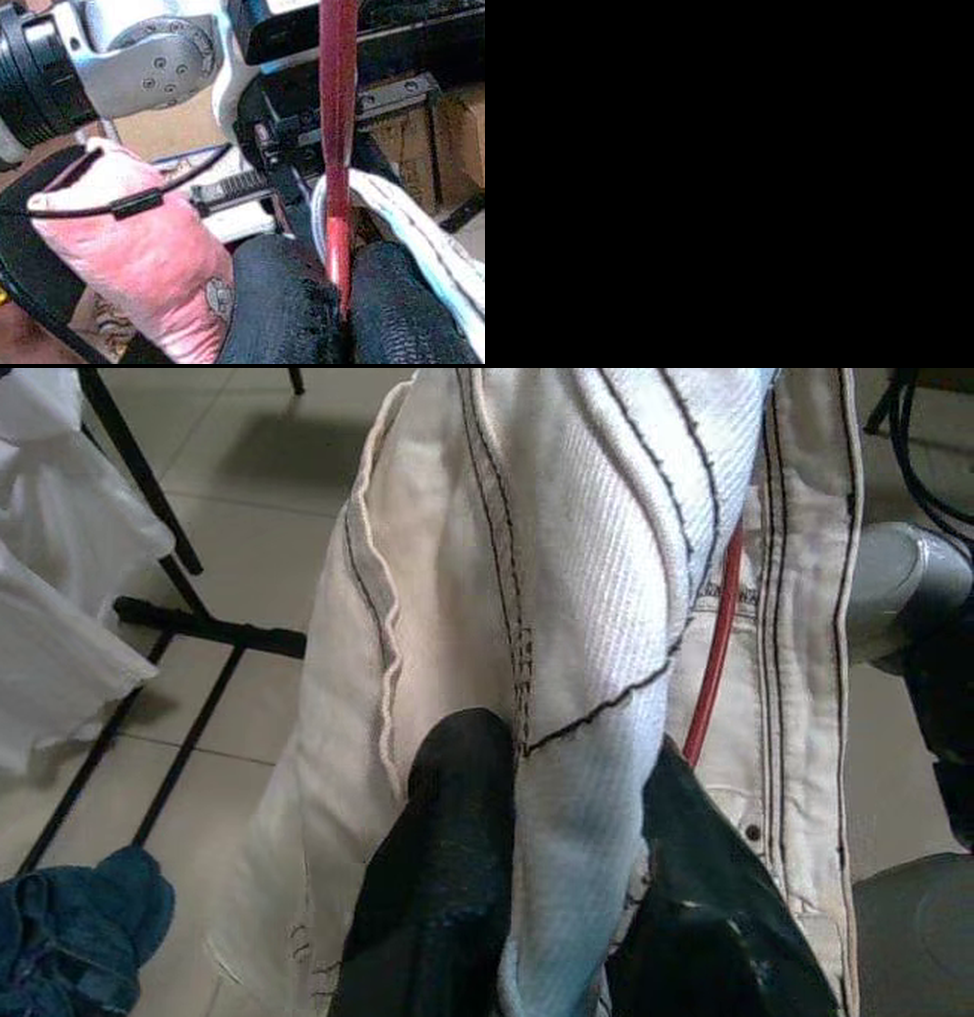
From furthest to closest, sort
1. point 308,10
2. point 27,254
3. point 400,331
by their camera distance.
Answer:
point 27,254, point 308,10, point 400,331

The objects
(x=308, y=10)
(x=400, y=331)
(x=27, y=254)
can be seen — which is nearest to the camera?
(x=400, y=331)

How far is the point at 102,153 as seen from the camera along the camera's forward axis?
885 mm

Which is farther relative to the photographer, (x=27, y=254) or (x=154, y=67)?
(x=27, y=254)

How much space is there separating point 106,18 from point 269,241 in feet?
0.738

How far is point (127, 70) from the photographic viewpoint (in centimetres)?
29.5

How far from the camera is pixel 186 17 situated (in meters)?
0.278

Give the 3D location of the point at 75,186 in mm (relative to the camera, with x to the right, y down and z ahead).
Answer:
(-229, 6, 844)

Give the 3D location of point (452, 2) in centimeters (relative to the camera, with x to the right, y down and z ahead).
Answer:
(46.0, -39.3, 128.9)

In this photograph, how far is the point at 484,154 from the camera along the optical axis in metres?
1.410

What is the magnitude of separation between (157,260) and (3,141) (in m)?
0.633

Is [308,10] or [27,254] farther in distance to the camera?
[27,254]

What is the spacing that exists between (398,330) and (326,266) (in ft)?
0.056

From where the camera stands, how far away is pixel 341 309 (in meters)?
0.073

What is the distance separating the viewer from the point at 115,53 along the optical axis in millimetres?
288

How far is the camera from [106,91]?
30.2 centimetres

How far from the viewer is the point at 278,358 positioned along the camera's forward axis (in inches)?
2.45

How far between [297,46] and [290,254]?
178 millimetres

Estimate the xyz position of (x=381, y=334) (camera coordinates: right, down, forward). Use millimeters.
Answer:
(16, 17, 66)

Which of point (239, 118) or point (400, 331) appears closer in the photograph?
point (400, 331)

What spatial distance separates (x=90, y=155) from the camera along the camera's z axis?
2.864 feet

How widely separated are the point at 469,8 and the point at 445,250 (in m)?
1.315
